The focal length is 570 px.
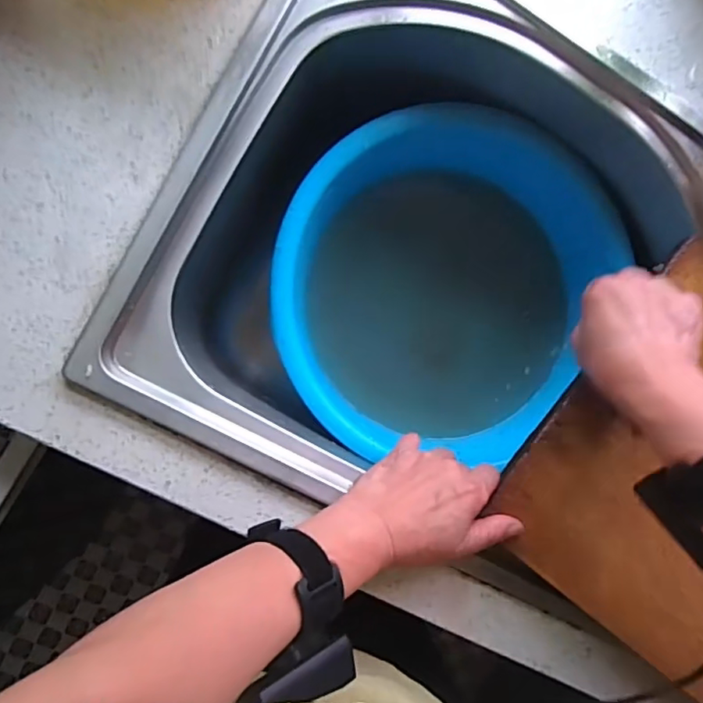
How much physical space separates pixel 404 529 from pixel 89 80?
0.378m

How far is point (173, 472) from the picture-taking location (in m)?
0.416

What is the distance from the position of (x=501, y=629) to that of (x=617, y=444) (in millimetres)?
177

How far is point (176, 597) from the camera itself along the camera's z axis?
11.62 inches

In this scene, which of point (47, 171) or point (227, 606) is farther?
point (47, 171)

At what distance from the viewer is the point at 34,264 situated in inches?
16.14

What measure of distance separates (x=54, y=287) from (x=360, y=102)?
11.09 inches

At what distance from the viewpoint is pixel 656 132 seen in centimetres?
47.2

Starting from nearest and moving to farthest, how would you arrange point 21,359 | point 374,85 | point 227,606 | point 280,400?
point 227,606 → point 21,359 → point 374,85 → point 280,400

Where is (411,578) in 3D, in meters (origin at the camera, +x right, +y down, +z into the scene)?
(0.047, 0.180, 0.436)

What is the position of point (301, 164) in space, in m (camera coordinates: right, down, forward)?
(-0.043, -0.165, 0.521)

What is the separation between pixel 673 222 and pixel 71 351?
0.499m

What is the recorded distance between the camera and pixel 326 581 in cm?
33.0

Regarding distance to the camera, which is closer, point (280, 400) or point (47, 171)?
point (47, 171)

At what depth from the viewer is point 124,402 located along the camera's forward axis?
0.410 m

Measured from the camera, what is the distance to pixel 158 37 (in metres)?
0.426

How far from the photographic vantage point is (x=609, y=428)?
0.435 m

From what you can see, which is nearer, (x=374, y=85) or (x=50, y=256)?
(x=50, y=256)

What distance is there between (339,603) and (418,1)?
1.420 feet

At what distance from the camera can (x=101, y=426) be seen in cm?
41.2

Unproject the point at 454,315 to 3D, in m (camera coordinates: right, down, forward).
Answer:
(0.109, -0.036, 0.597)

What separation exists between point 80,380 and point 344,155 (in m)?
0.284

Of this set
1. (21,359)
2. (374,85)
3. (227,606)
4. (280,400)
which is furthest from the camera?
(280,400)
